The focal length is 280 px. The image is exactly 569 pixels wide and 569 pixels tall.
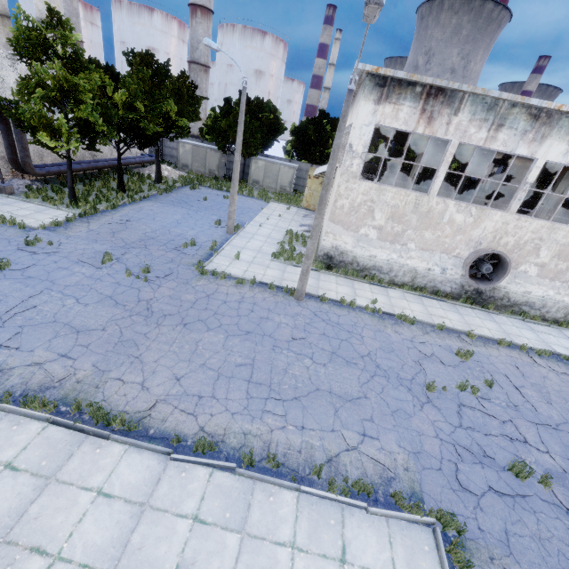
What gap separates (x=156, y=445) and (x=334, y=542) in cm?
431

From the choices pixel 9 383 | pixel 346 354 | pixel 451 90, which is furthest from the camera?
pixel 451 90

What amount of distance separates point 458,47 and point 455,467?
105m

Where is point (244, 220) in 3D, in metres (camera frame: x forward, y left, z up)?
(23.05, 3.28, 5.22)

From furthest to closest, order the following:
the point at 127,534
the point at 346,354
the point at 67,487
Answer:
the point at 346,354 → the point at 67,487 → the point at 127,534

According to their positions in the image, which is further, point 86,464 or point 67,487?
point 86,464

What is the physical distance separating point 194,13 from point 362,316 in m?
87.5

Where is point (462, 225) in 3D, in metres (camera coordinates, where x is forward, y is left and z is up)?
(15.26, -9.56, 3.17)

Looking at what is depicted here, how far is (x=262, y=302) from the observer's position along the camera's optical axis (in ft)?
42.3

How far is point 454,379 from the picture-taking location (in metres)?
10.8

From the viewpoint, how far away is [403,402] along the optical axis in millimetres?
9297

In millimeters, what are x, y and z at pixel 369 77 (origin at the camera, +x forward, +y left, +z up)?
(13023, -3887, 9462)

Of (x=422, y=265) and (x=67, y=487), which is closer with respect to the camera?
(x=67, y=487)

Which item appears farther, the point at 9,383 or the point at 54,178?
the point at 54,178

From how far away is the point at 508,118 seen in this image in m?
12.9

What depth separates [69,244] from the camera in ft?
46.7

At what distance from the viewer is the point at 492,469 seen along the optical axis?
7.78m

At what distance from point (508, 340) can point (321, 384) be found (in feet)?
34.9

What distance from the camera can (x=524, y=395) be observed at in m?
10.6

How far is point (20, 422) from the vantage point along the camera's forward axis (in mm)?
6559

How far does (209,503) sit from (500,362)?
41.9 feet

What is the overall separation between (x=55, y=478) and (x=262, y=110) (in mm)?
39876

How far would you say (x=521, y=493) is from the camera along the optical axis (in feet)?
23.9
